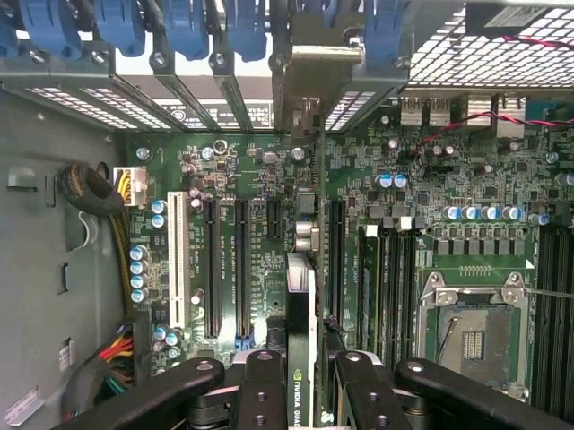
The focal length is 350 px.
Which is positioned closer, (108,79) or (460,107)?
(108,79)

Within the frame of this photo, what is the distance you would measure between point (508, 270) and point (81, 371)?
26.6cm

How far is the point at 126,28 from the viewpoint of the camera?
0.346 ft

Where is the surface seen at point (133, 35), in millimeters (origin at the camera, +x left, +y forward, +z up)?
(47, 108, 57)

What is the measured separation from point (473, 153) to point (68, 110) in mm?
238

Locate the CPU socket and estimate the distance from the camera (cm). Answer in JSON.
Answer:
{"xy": [470, 331], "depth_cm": 23.9}

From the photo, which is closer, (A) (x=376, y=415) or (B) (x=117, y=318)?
(A) (x=376, y=415)

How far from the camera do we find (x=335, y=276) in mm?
233

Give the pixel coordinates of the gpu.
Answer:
[301, 358]

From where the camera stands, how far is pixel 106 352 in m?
0.191

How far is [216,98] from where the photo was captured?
15.2 centimetres

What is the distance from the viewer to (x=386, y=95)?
143 millimetres

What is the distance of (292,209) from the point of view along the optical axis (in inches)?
9.17

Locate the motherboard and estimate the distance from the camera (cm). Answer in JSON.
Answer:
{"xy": [259, 169], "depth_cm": 23.1}

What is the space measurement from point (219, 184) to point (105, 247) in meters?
0.079

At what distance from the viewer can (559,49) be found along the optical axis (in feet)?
0.464

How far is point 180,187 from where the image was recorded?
230 mm

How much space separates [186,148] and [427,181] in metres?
0.159

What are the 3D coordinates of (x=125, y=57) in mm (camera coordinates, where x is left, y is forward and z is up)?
(54, 118, 55)

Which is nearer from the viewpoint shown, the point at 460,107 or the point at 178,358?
the point at 460,107
